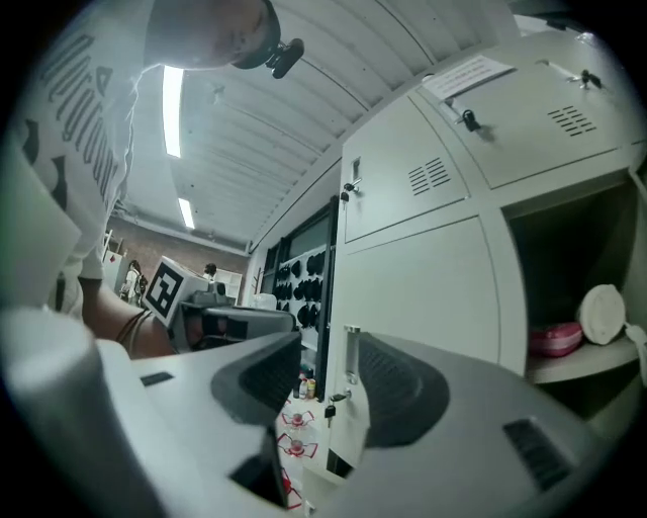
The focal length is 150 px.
(1) What's the as-the-crow-flies distance from the spot at <301, 393> to the spot at <230, 145>? Use m. Reply in plain English.
Solution: The 3D distance between the spot at <301, 393> and the spot at <230, 145> comes to 2.79 metres.
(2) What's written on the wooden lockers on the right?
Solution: They're metal-looking lockers, not wooden.
(3) the depth at the door handle at <352, 354>? Use m. Reply in plain English.
Solution: The range from the camera to the door handle at <352, 354> is 0.25 metres.
(4) Tell me the distance between the door handle at <352, 354> and the spot at <310, 187>. Use m. Reply in plain English.
Solution: distance from the door handle at <352, 354> to the spot at <310, 187> is roughly 1.97 metres
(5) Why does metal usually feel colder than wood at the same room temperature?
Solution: Metal conducts heat away from your skin faster than wood does.
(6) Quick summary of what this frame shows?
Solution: A wide fisheye view past two gripper fingers toward pale metal lockers, with a person in a printed white shirt on the left and a room behind them.
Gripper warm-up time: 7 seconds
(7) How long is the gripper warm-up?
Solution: 7 seconds
(8) Which of these two is further from the camera: the spot at <287, 190>, the spot at <211, 224>? Reply in plain English.
Solution: Out of the spot at <287, 190> and the spot at <211, 224>, the one further from the camera is the spot at <211, 224>.
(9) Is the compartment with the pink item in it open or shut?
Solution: Open
